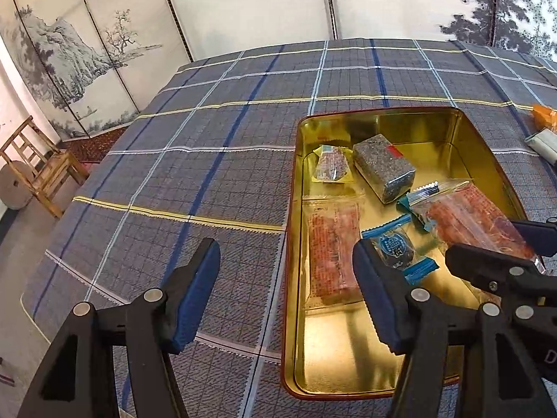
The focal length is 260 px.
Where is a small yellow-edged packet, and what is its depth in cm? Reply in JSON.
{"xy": [332, 163], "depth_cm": 23.6}
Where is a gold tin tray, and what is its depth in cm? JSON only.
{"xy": [377, 372], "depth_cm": 12.8}
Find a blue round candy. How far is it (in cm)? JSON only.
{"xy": [396, 248], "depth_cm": 16.7}
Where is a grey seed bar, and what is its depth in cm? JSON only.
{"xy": [383, 168], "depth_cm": 21.2}
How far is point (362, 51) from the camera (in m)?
0.462
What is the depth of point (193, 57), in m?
0.788
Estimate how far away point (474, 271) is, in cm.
9.1
